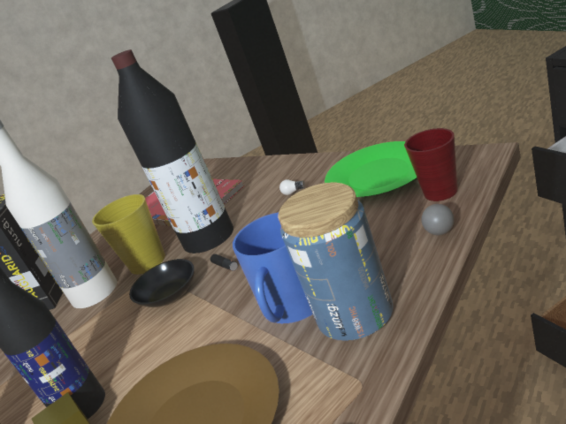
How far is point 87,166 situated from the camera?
3.265 m

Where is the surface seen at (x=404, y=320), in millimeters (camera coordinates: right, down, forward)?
(131, 117, 612)

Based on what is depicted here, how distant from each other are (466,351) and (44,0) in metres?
2.623

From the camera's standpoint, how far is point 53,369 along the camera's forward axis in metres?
0.608

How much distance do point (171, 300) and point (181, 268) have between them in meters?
0.074

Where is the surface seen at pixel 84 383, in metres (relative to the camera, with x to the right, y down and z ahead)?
(-0.223, 0.193, 0.637)

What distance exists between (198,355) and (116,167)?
286.7cm

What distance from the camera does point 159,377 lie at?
0.641 metres

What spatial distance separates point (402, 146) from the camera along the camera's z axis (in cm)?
93.9

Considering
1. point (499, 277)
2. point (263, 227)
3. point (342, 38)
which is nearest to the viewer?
point (263, 227)

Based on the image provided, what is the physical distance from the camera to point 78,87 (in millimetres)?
3118

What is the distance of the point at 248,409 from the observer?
56.8cm

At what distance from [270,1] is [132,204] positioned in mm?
2893

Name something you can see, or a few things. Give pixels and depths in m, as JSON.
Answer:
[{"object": "battery", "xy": [224, 262], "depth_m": 0.811}, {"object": "bulb", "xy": [291, 186], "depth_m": 0.938}]

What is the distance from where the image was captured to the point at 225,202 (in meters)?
1.007

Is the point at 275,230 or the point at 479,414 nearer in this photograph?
the point at 275,230

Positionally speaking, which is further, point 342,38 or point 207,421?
point 342,38

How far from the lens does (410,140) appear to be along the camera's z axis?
78.9 centimetres
